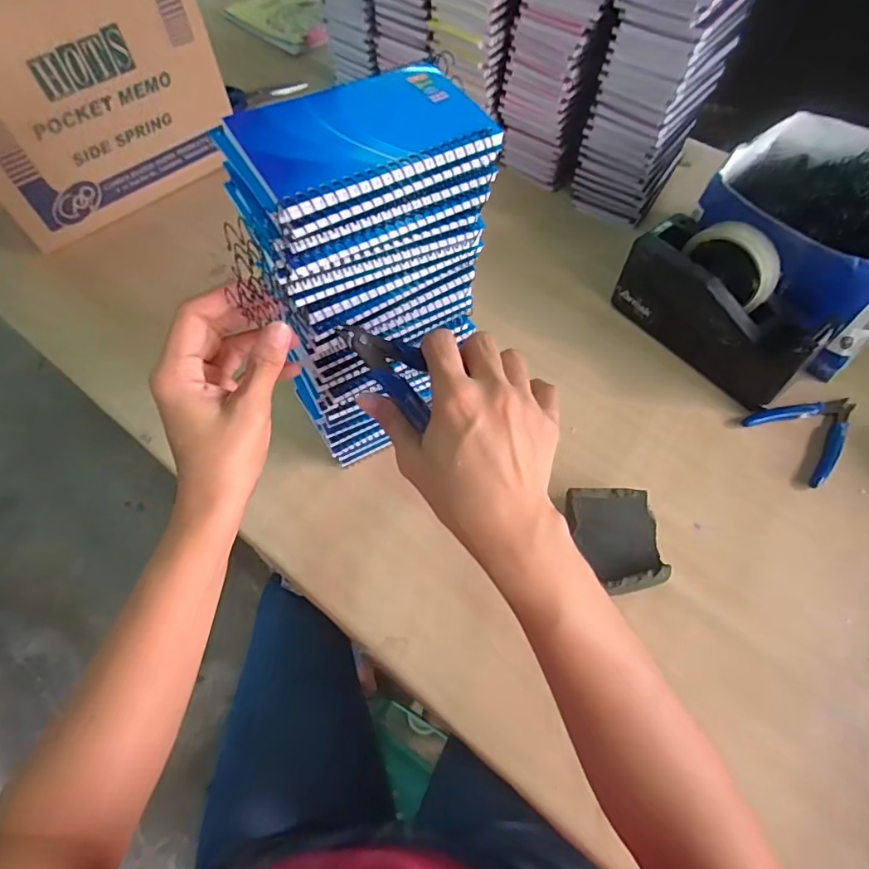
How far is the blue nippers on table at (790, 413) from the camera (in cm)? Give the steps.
Endpoints: (739, 423), (848, 423)
True size ≈ 11.0 cm
Apparent size = 848 - 739 = 109 px
Focal length ≈ 510 px
Distance = focal length * true size / apparent size = 510 * 11.0 / 109 = 51.5 cm
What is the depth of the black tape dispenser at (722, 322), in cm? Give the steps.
Endpoints: (632, 246), (793, 380)
True size ≈ 21.7 cm
Apparent size = sqrt((793 - 632)^2 + (380 - 246)^2) = 209 px
Distance = focal length * true size / apparent size = 510 * 21.7 / 209 = 53.0 cm
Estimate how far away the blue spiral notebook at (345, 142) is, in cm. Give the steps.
Endpoints: (257, 182), (476, 103)
True size ≈ 13.0 cm
Apparent size = sqrt((476 - 257)^2 + (182 - 103)^2) = 233 px
Distance = focal length * true size / apparent size = 510 * 13.0 / 233 = 28.5 cm
